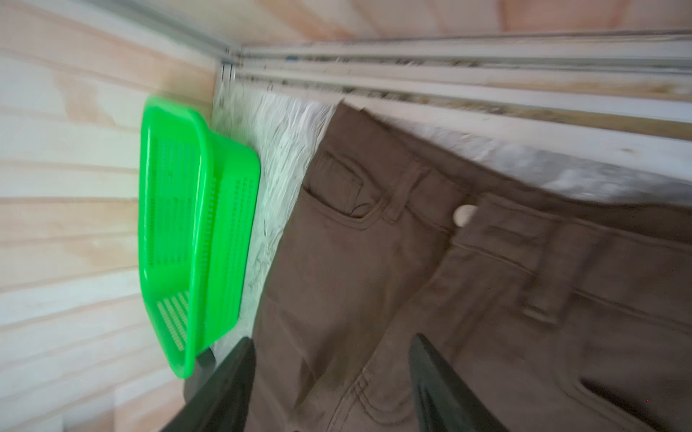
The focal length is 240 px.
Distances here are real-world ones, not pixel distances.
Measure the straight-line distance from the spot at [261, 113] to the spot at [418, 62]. 0.217 m.
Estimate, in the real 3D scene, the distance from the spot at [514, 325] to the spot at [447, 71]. 0.209 m.
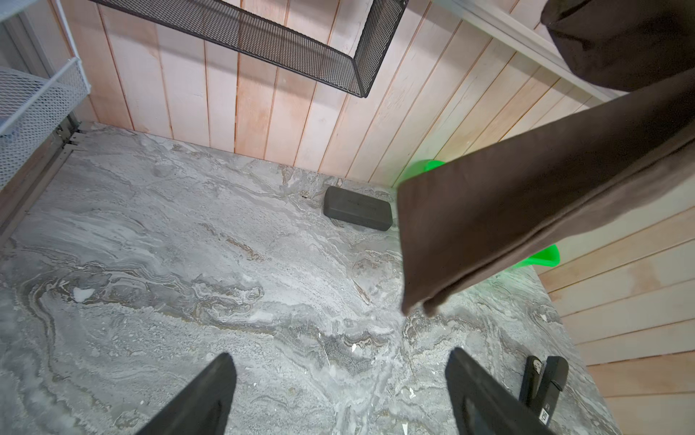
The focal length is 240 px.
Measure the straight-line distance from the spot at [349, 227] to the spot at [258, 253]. 0.204 m.
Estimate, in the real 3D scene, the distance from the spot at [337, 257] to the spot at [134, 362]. 0.328 m.
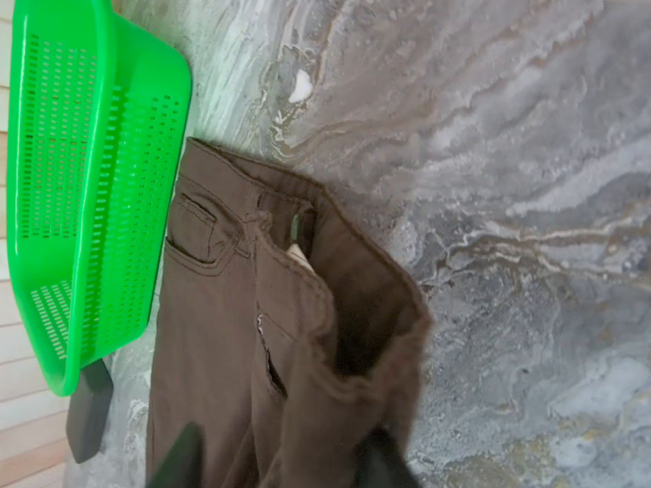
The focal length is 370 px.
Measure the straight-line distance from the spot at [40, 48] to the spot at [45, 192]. 0.166 m.
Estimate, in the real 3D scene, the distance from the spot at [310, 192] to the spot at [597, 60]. 0.151 m.
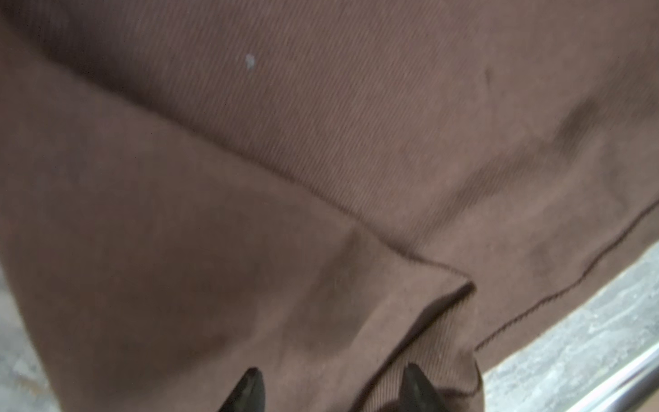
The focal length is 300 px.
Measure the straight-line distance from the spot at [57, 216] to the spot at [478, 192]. 0.131 m.
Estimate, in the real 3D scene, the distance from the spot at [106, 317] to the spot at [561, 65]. 0.166 m.
